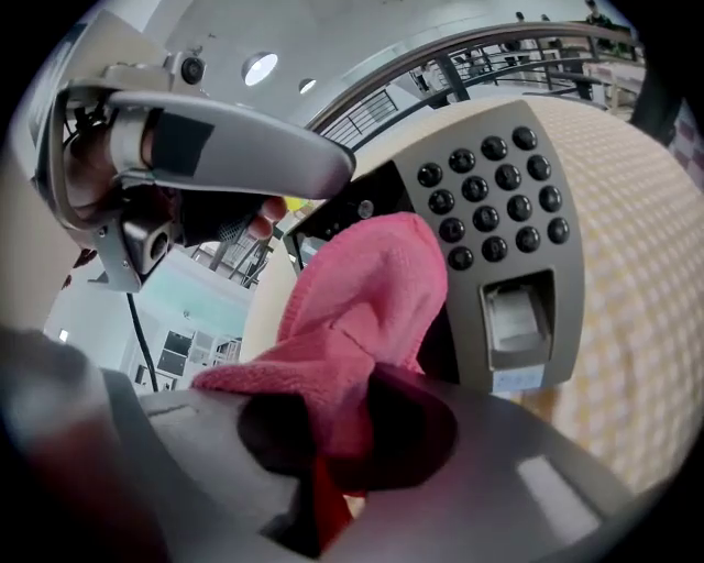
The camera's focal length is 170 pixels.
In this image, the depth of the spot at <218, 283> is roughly 1.4 metres.
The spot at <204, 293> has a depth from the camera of 1.4 metres.
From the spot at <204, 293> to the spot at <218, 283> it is 0.2 metres.
